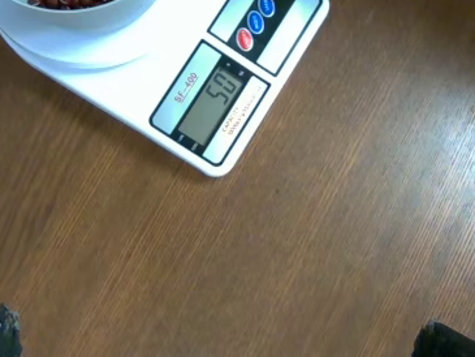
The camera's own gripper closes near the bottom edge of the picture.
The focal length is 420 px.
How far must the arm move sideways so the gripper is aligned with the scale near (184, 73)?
left 2.5 centimetres

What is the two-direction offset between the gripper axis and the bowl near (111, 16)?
left 6.1 centimetres, up 5.7 centimetres

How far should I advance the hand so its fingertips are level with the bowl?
18.0 centimetres

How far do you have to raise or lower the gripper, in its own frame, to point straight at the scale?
up 2.0 centimetres

